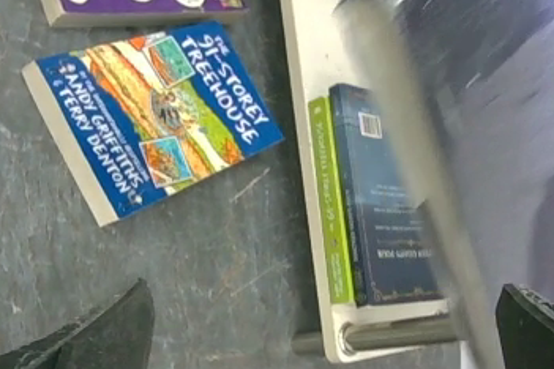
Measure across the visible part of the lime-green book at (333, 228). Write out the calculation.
True size: about 19.3 cm
Opposite edges: (318, 99), (343, 302)
Size in pixels = sqrt((343 - 318)^2 + (302 - 99)^2) = 205 px
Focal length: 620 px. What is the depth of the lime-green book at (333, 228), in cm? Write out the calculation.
Depth = focal length * true size / size in pixels = 620 * 19.3 / 205 = 58.4 cm
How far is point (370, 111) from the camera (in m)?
0.601
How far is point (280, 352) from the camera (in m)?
0.593
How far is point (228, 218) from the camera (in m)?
0.579
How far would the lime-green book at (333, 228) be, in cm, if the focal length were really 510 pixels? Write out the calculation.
Depth = focal length * true size / size in pixels = 510 * 19.3 / 205 = 48.0 cm
